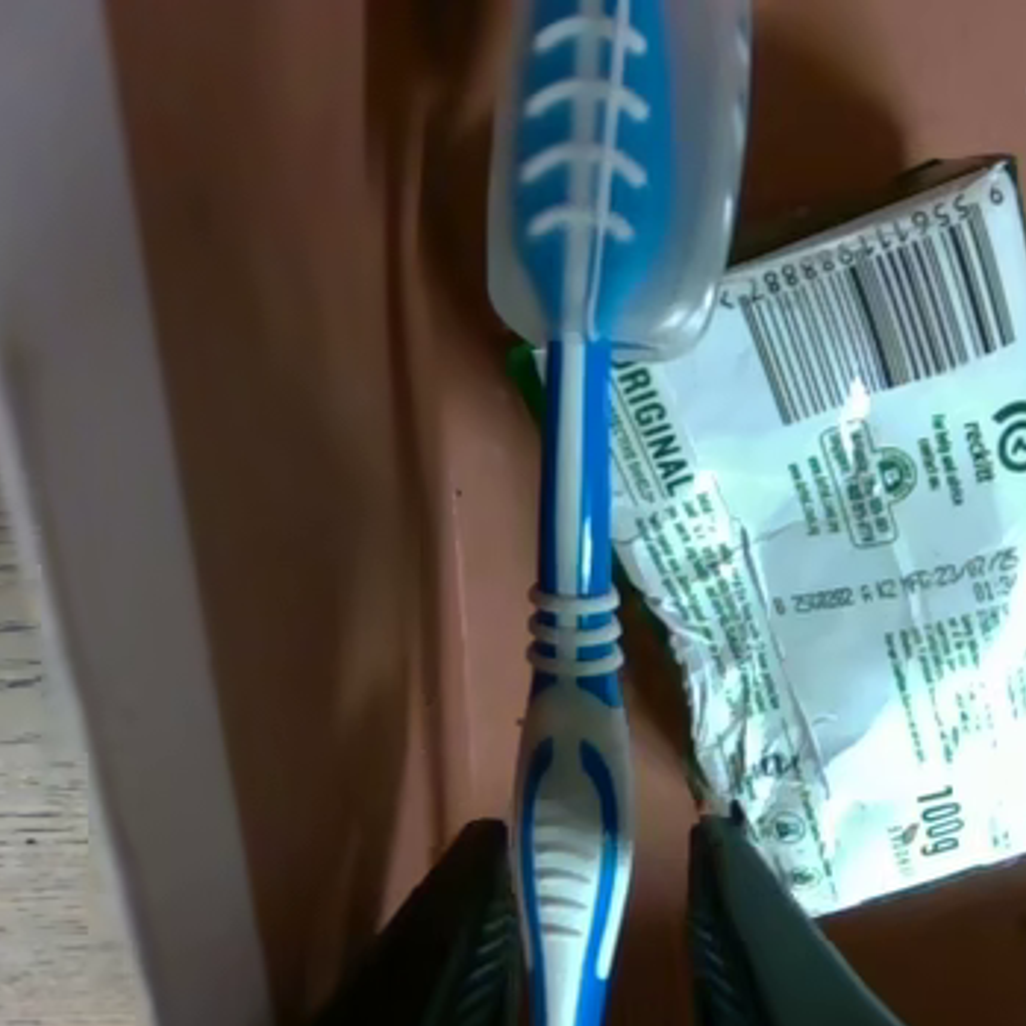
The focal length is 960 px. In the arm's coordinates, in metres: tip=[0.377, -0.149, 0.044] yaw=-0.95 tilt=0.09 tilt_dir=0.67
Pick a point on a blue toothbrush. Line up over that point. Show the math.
Blue toothbrush: pixel (610, 201)
Going straight down, the gripper lands at: (596, 868)
Gap right in the picture ≈ 0.000 m
Gap up in the picture ≈ 0.062 m
Picture right, in the arm's axes = (cos(yaw), sin(yaw)) = (cos(-0.95), sin(-0.95)) = (0.582, -0.813)
Picture up, in the arm's axes = (-sin(yaw), cos(yaw)) = (0.813, 0.582)
Move = gap right × picture right + gap up × picture up = 0.000 × (0.582, -0.813) + 0.062 × (0.813, 0.582) = (0.050, 0.036) m
Target = tip + move = (0.377, -0.149) + (0.050, 0.036) = (0.427, -0.113) m
Distance to move = √(0.050² + 0.036²) = 0.062 m
Lined up to begin with (within 0.02 m)? 0.062 ≥ 0.02, so no
